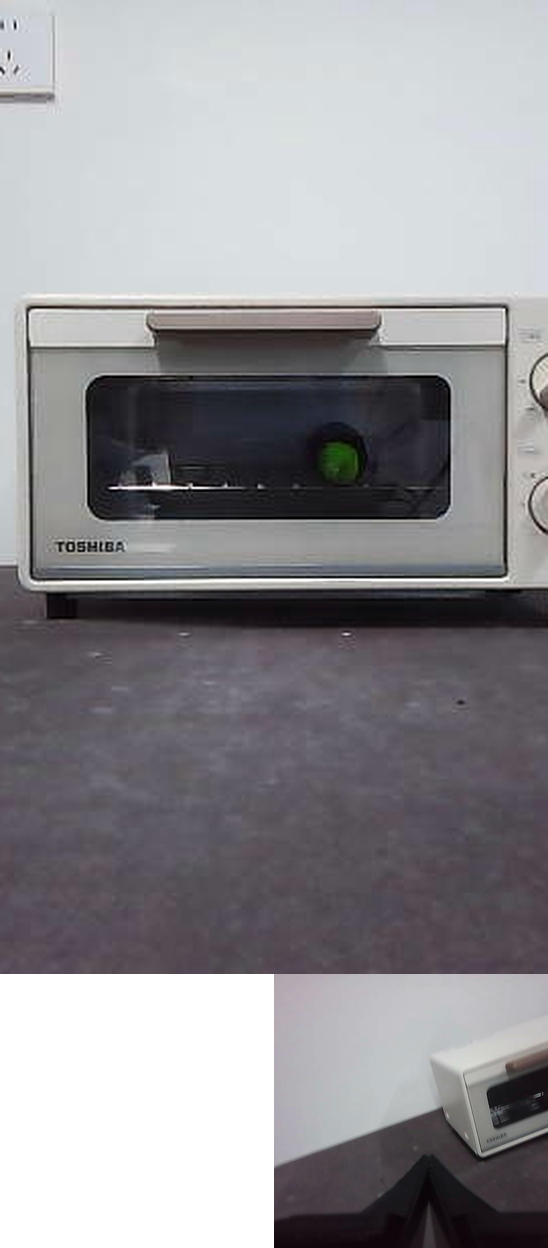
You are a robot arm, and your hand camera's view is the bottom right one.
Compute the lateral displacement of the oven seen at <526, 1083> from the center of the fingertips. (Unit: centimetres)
right: 17.6 centimetres
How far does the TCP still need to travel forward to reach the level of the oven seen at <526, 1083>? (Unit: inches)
about 13.8 inches
